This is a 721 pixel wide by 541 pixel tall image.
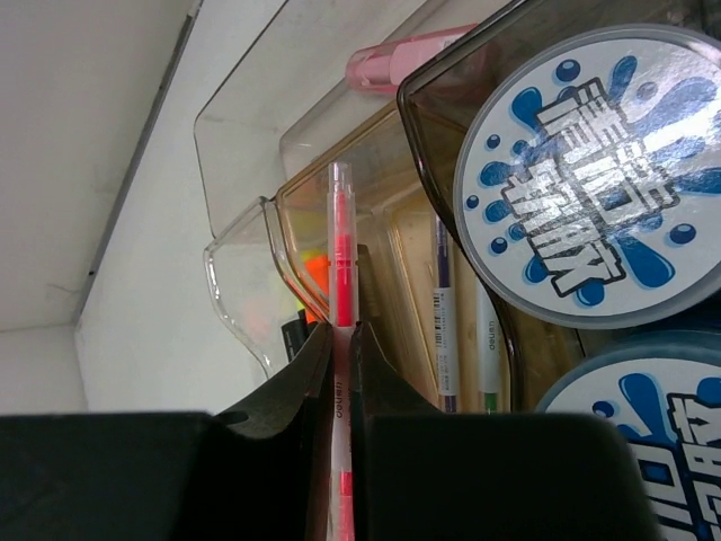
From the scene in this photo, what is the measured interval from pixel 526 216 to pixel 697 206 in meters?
0.03

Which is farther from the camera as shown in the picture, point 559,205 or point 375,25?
point 375,25

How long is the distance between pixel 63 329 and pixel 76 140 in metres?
0.44

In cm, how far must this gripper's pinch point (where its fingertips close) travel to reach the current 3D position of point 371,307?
7.3

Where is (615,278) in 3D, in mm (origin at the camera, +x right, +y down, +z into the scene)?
(52, 1, 91)

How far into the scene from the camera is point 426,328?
0.718ft

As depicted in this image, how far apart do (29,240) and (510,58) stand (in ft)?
2.15

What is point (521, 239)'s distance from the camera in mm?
104

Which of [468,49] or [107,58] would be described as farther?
[107,58]

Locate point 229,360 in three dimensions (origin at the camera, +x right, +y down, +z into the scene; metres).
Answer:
(-0.110, 0.071, 0.368)

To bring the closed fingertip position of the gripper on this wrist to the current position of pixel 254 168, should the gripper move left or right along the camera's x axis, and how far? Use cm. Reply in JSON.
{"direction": "left", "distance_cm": 6.8}

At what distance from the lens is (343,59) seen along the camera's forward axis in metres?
0.26

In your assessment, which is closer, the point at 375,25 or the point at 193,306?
the point at 375,25

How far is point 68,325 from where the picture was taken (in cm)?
77.5

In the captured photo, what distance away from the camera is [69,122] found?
45.4 cm

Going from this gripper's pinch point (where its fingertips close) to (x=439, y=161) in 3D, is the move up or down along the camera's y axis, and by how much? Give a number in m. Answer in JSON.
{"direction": "up", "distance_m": 0.053}

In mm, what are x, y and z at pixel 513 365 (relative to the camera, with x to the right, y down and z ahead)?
(46, 28, 137)

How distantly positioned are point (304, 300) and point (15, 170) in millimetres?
468

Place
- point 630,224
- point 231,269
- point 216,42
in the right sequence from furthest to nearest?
point 216,42
point 231,269
point 630,224

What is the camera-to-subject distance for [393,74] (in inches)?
8.33

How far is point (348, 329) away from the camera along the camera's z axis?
0.429 ft

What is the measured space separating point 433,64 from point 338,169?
4.3 cm

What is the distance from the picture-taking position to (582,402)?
0.313 ft

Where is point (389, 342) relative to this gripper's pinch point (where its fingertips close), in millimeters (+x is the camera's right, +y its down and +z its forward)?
(19, 15, 76)

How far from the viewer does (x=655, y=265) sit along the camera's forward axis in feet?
0.28

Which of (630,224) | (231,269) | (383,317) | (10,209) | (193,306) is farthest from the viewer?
(10,209)

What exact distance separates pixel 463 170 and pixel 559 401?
0.196 feet
